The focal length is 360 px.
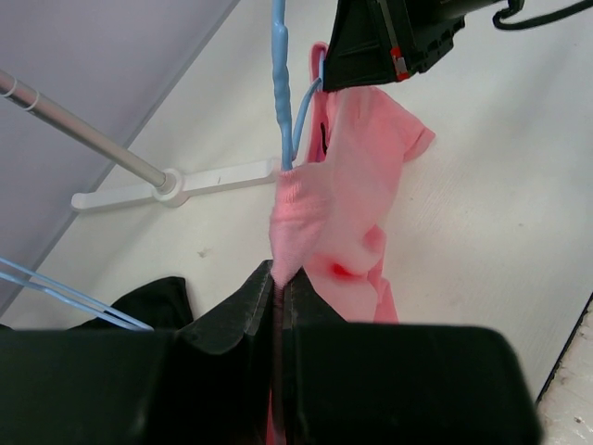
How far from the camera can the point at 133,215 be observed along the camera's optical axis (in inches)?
23.63

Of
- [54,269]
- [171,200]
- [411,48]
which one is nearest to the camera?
[411,48]

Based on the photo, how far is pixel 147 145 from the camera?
25.27 inches

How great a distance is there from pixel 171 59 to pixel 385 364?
2.482 ft

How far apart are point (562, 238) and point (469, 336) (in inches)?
19.15

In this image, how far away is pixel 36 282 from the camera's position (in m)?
0.614

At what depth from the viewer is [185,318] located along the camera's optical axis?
49.2 centimetres

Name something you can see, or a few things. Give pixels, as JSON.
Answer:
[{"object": "t-shirt", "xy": [347, 176]}]

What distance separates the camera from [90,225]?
24.39 inches

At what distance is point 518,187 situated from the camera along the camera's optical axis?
0.450 m

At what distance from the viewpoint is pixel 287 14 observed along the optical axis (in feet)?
2.136

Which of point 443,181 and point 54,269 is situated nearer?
point 443,181

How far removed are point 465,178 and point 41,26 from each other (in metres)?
0.608

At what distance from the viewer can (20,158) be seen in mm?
547

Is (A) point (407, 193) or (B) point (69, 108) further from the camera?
(B) point (69, 108)

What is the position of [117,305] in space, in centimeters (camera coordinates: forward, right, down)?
(53.2, -26.0, 11.4)

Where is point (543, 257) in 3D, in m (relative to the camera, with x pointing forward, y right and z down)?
(0.417, 0.292, 0.034)

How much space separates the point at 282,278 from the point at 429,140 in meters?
0.444
